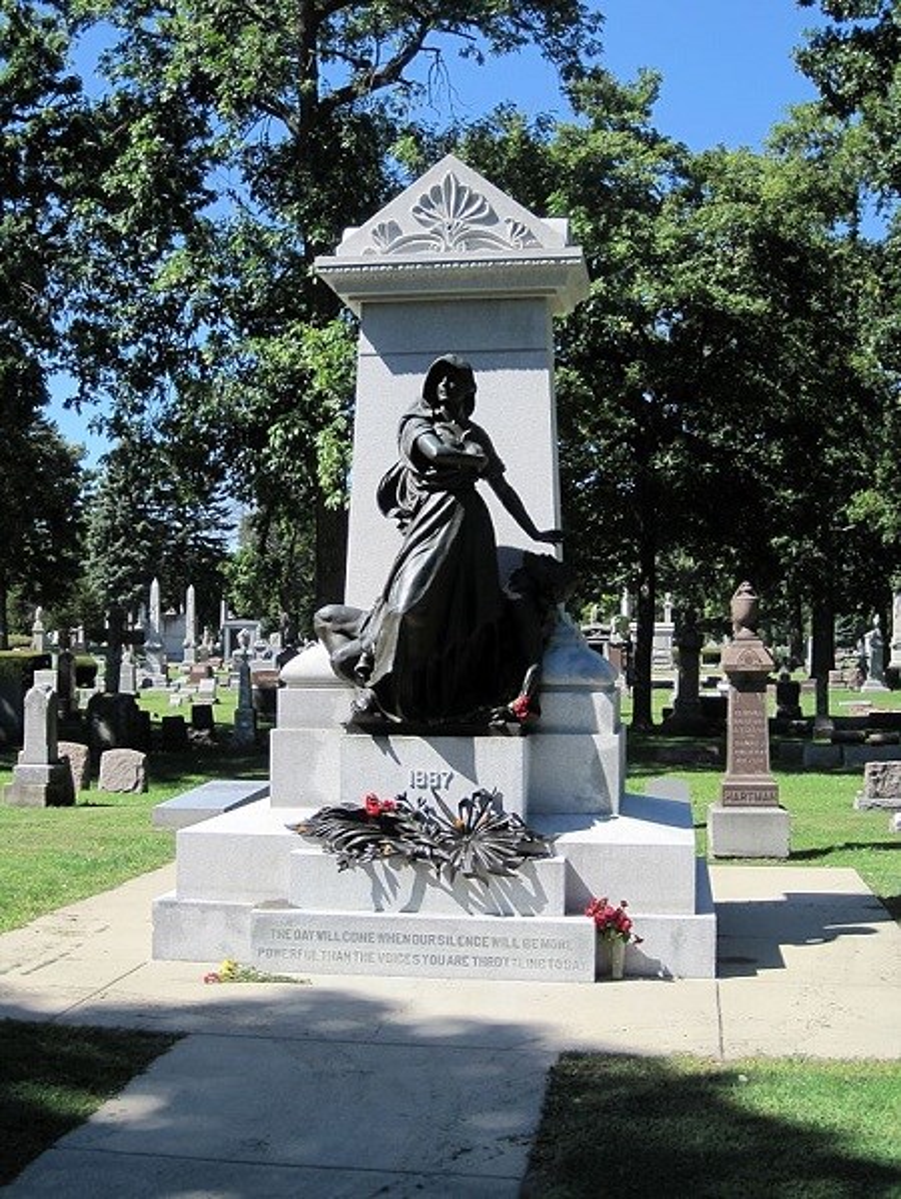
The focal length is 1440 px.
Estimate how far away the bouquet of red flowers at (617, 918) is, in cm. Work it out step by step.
Endpoints: (590, 900), (639, 943)
True size ≈ 31.1 cm
Size in pixels = √((639 - 590)² + (943 - 900)²) = 65 px
Depth = focal length · true size / size in pixels = 1440 · 31.1 / 65 = 689.0 cm
